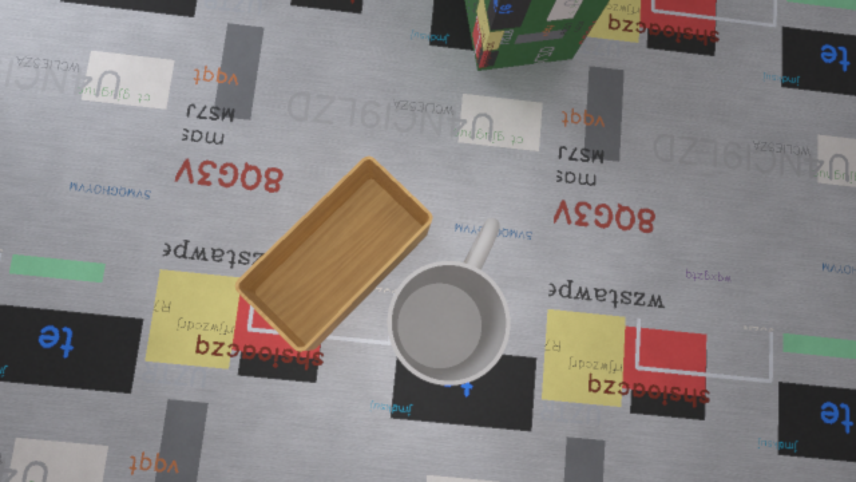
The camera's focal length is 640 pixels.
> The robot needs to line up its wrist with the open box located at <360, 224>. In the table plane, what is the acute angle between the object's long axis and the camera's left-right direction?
About 46 degrees
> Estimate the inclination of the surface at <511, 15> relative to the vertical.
About 0 degrees
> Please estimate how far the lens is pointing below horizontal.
About 80 degrees
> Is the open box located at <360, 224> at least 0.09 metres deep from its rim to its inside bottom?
Nope
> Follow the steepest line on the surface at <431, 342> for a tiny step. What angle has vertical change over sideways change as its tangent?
About 0 degrees
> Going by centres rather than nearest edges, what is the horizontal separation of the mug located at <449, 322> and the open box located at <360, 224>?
About 0.08 metres
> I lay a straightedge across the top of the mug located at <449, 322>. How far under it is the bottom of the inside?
About 0.07 metres
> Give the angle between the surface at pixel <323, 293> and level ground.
About 0 degrees
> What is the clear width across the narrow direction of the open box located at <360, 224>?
About 0.06 metres
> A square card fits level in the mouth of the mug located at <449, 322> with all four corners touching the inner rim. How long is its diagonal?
About 0.07 metres
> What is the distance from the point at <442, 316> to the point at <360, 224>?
About 0.09 metres
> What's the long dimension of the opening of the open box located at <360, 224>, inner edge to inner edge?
About 0.12 metres
